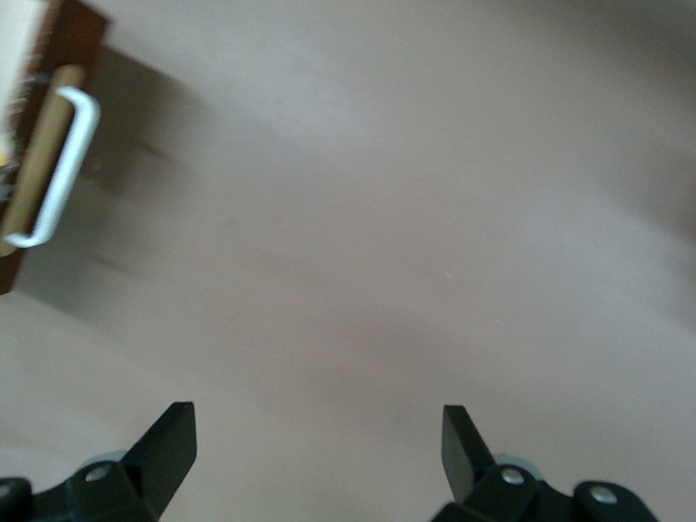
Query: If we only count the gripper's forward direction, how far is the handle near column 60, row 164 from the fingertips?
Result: 28.3 cm in the pointing direction.
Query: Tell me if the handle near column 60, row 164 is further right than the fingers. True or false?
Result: false
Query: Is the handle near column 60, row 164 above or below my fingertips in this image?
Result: The handle near column 60, row 164 appears above the fingertips in the image.
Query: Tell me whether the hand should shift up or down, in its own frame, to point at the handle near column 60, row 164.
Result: It's up.
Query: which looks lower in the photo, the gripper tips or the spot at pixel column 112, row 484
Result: In the photo, the spot at pixel column 112, row 484 appears lower than the gripper tips.
